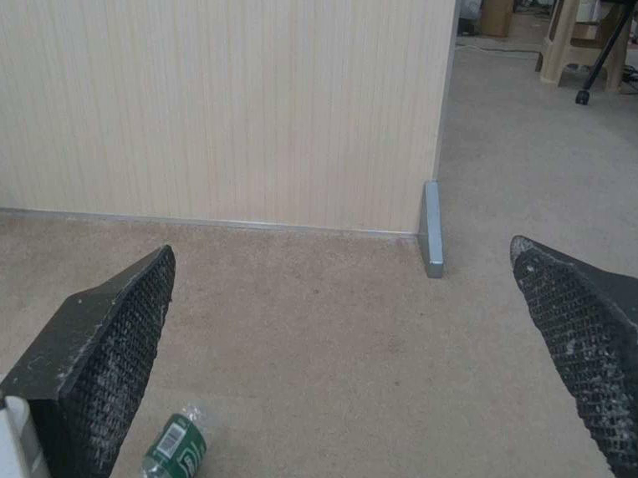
Is the distance from the camera to the spot at (34, 210) smaller than the distance from the camera to the spot at (516, 419)?
Options: Yes | No
No
Along the viewing direction, how far away is the spot at (105, 127)?
Options: 151.1cm | 90.0cm
90.0cm
How far back from the lens is the spot at (41, 80)?
Options: 87.0cm | 144.5cm
87.0cm
What's the range from the camera to the spot at (483, 205)?
Options: 44.7cm | 28.8cm | 69.5cm | 108.0cm
108.0cm
